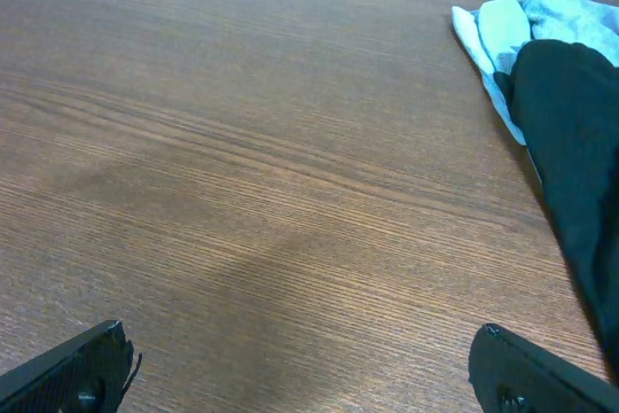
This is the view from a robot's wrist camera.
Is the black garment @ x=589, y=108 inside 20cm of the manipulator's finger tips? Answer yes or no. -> No.
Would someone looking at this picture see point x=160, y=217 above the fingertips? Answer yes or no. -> Yes.
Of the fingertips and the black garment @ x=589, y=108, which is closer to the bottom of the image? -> The fingertips.
